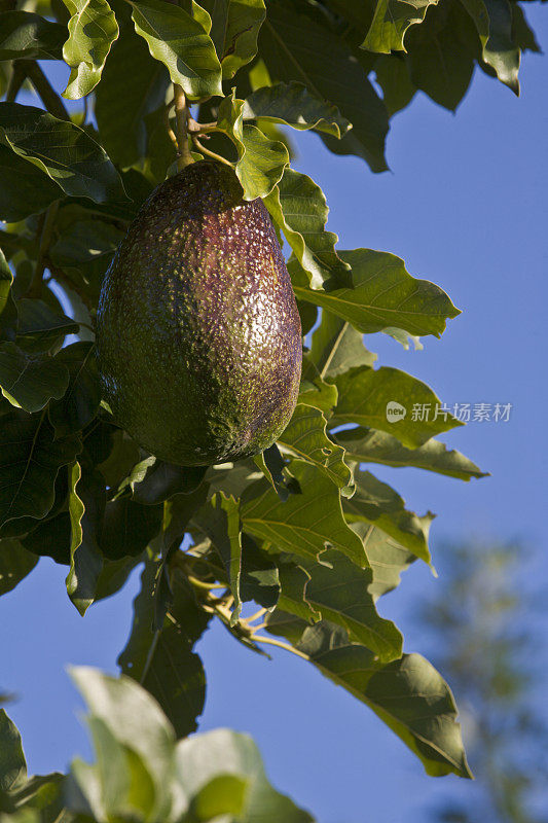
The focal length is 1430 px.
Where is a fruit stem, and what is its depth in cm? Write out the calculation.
Position in the image: (181, 128)
Edges: (178, 83), (185, 168)
Span in pixels = √((185 − 178)² + (168 − 83)²) = 85 px
Physical span ≈ 3.2 cm
Distance = focal length × physical span ÷ span in pixels = 1430 × 3.2 ÷ 85 = 53.8 cm
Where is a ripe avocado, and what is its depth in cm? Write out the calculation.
Position in the image: (199, 323)
Edges: (195, 163), (204, 463)
Span in pixels = √((204 − 195)² + (463 − 163)²) = 300 px
Physical span ≈ 10.5 cm
Distance = focal length × physical span ÷ span in pixels = 1430 × 10.5 ÷ 300 = 50.0 cm
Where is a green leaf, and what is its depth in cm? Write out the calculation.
Position in the image: (389, 692)
Edges: (274, 614), (471, 775)
Span in pixels = √((471 − 274)² + (775 − 614)²) = 254 px
Physical span ≈ 11.3 cm
Distance = focal length × physical span ÷ span in pixels = 1430 × 11.3 ÷ 254 = 63.6 cm
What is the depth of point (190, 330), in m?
0.49
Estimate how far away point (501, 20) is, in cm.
64.3
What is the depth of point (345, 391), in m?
0.65
